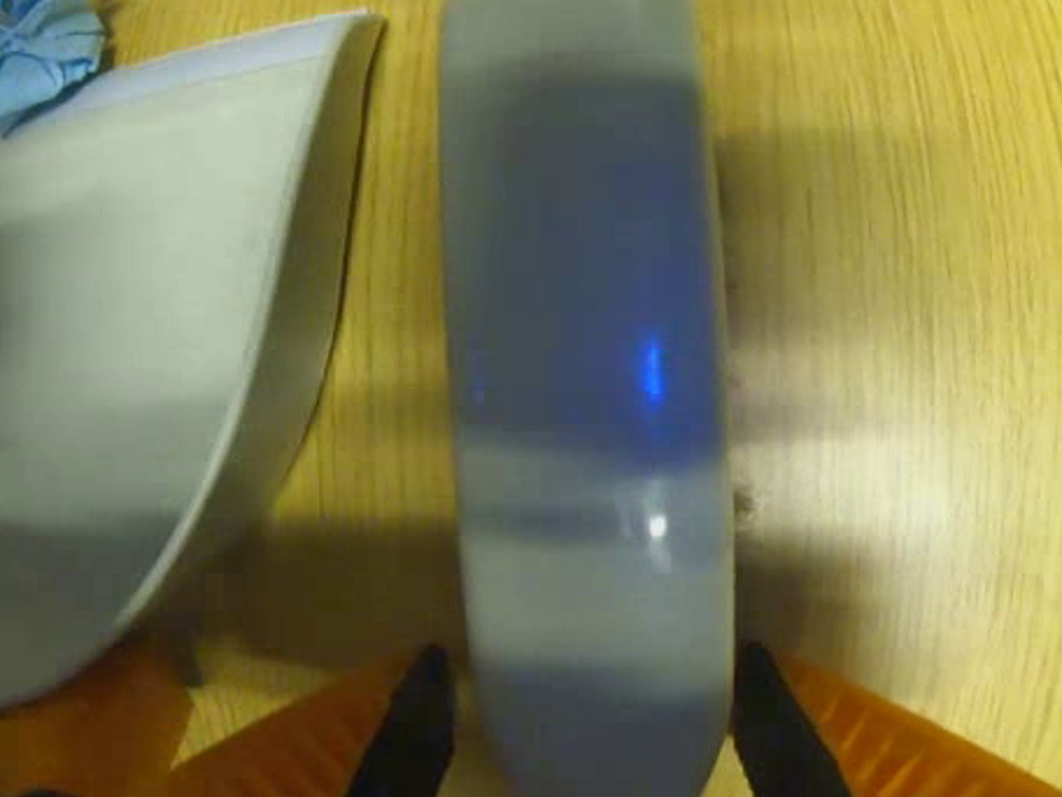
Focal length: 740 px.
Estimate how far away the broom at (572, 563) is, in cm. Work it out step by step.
Real span: about 4.2 cm
Edge pixels: (459, 570), (734, 555)
Span in the image = sqrt((734 - 459)^2 + (570 - 555)^2) = 275 px
Depth = focal length * real span / span in the image = 740 * 4.2 / 275 = 11.3 cm
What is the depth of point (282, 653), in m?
0.151
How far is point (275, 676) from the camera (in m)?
0.152
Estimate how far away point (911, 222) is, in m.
0.131
